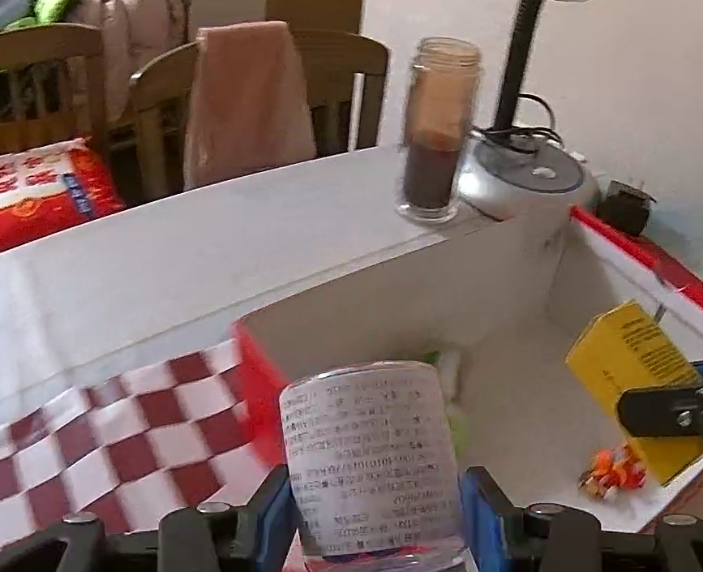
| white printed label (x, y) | [370, 451] |
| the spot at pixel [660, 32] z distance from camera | 0.646 m |
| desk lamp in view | Yes |
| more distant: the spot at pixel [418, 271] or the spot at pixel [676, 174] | The spot at pixel [676, 174] |
